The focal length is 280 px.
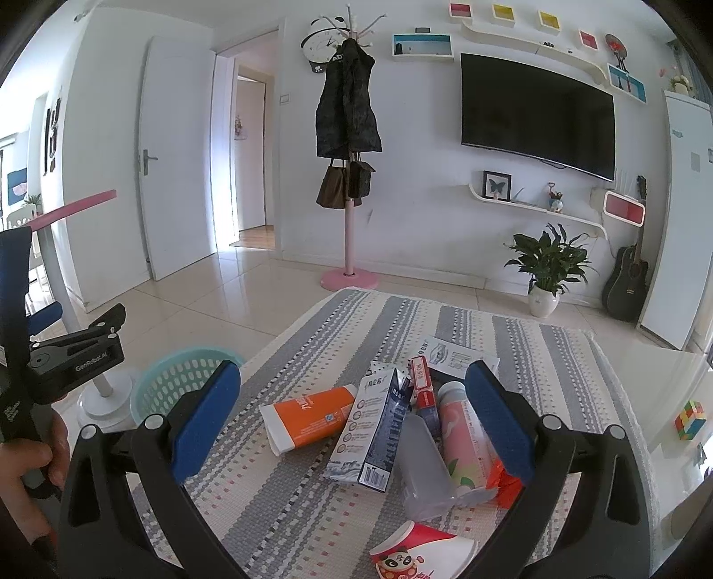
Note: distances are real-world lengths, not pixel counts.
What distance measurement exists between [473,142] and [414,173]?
1.393 feet

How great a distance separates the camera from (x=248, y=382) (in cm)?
38.1

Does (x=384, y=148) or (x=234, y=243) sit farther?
(x=234, y=243)

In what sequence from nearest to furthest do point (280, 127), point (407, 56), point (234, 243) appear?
point (407, 56)
point (280, 127)
point (234, 243)

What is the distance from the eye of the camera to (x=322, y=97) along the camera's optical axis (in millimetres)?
1160

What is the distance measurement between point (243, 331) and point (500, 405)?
4.240 ft

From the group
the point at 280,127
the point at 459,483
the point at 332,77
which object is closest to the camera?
the point at 459,483

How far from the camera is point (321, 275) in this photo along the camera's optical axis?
1.863 meters

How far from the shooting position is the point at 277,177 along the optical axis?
1.888 metres

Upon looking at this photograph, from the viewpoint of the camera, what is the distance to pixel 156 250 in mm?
1696

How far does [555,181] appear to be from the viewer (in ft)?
4.193

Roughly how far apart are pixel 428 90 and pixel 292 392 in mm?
1765

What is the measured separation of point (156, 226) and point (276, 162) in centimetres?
105.9

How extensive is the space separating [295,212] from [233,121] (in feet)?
4.711

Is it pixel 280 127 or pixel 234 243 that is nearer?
pixel 280 127

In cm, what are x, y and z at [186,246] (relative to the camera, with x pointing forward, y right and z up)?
(200.1, -144.4, 35.6)

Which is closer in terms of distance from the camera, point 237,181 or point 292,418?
point 292,418

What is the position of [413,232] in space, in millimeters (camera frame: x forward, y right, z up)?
(1739, 370, 364)

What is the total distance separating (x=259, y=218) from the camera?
3.393 metres

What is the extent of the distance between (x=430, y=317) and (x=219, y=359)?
18.70 inches

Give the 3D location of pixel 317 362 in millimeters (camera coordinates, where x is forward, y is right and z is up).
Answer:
(436, -64, -121)

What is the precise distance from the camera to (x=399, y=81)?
1363 millimetres

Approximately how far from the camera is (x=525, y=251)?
1314 millimetres
